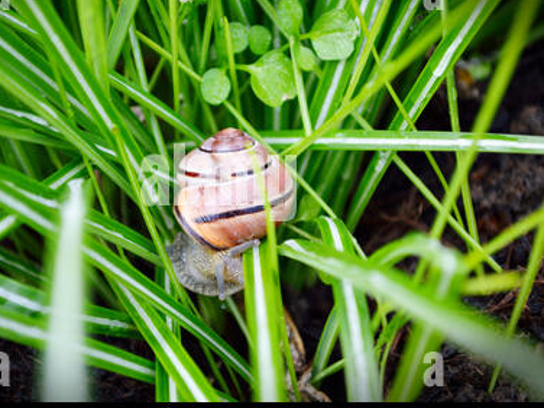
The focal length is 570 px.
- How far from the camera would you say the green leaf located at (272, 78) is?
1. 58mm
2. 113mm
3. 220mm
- 2.
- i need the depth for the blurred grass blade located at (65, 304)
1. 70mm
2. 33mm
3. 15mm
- 1.
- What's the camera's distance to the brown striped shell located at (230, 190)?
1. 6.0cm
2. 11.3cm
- 2.
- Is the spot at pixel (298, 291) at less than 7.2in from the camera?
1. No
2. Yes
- 2.
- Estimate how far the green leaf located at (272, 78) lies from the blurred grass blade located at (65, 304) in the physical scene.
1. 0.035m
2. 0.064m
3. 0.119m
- 2.
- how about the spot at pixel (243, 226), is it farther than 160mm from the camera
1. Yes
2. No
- 2.
